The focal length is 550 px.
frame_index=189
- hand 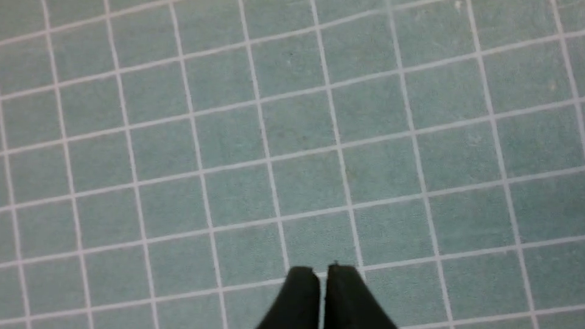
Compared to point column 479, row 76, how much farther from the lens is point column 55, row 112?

5.8 centimeters

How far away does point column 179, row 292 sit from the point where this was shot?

36.6 centimeters

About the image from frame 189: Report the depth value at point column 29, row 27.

40.0 centimeters

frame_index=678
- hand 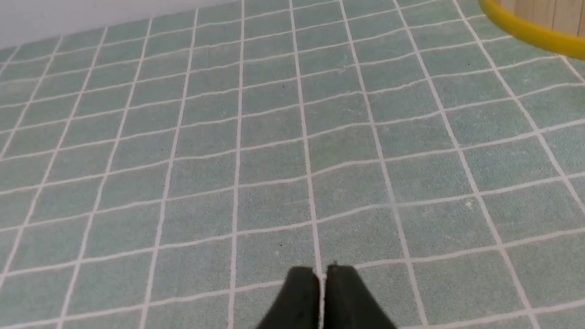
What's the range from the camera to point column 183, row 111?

43.5 centimeters

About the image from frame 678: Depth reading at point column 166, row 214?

34.8 centimeters

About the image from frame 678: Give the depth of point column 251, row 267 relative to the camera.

30.2 centimeters

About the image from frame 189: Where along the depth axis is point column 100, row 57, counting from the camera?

38.8 centimeters

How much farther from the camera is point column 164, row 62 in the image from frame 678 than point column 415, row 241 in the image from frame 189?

16.4 centimeters

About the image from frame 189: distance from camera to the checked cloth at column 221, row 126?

36.7 centimeters

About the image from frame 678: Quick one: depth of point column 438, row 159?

33.7 centimeters

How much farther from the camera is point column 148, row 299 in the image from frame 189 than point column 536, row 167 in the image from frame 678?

5.5 centimeters

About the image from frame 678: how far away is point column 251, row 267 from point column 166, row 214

7.7 centimeters

